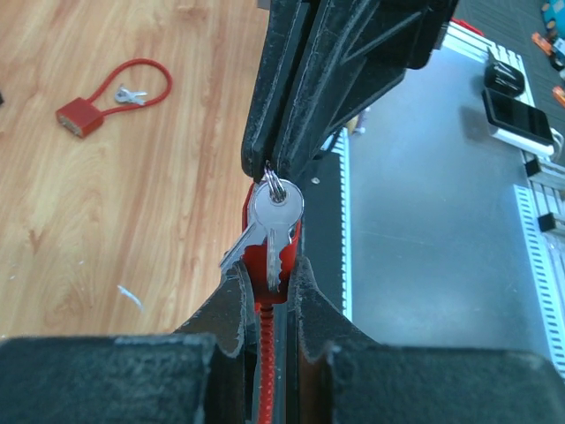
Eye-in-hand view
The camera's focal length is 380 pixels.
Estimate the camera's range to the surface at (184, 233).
39.8 centimetres
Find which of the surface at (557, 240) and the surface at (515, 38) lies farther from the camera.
The surface at (515, 38)
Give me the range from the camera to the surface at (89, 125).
38.2 centimetres
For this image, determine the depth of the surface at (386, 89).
14.2 centimetres
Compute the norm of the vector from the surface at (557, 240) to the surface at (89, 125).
73.4 centimetres
